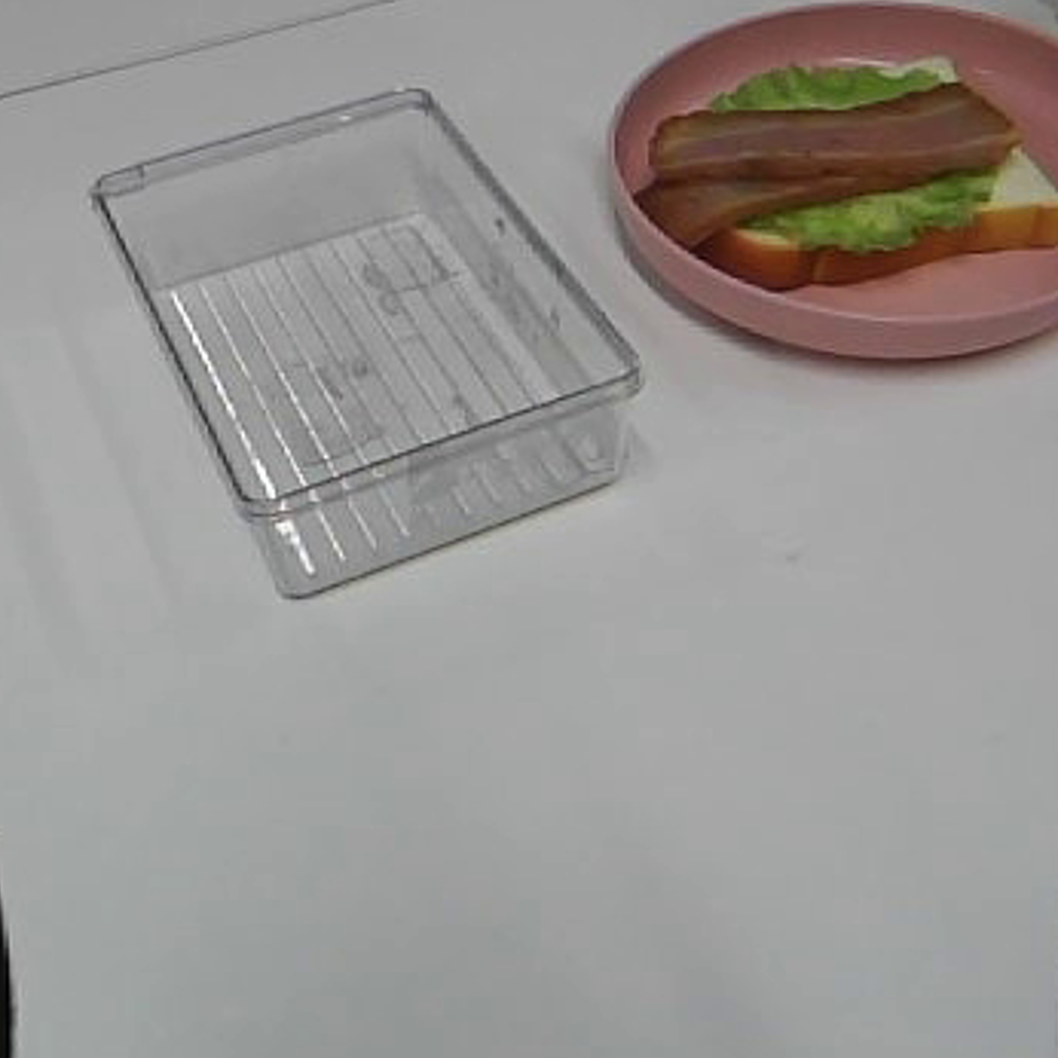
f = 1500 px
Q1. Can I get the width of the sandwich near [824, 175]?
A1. 15.1 cm

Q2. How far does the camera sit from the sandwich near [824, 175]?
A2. 56.0 cm

